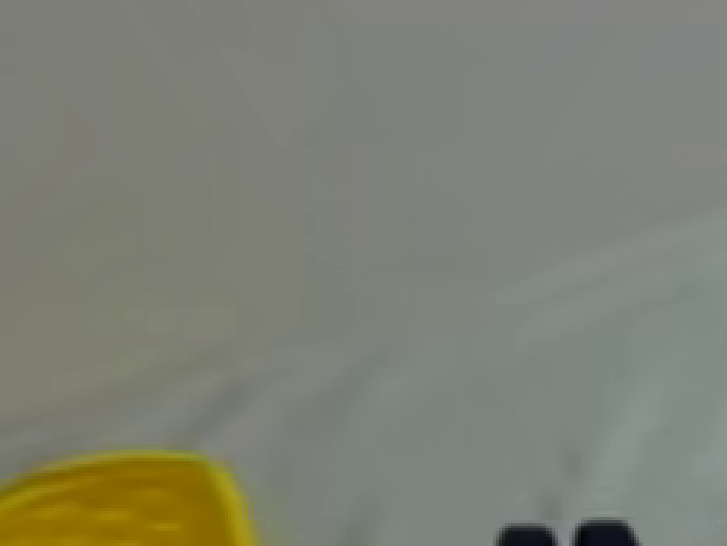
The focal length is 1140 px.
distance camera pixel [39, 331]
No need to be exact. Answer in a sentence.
The estimated depth of pixel [39, 331] from the camera is 70 cm.
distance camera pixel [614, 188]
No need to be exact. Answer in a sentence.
The estimated depth of pixel [614, 188] from the camera is 72 cm.
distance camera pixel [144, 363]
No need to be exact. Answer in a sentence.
The estimated depth of pixel [144, 363] from the camera is 73 cm.
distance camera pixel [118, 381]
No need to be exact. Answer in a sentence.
The estimated depth of pixel [118, 381] from the camera is 73 cm.
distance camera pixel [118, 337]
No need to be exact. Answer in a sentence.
The estimated depth of pixel [118, 337] from the camera is 71 cm.
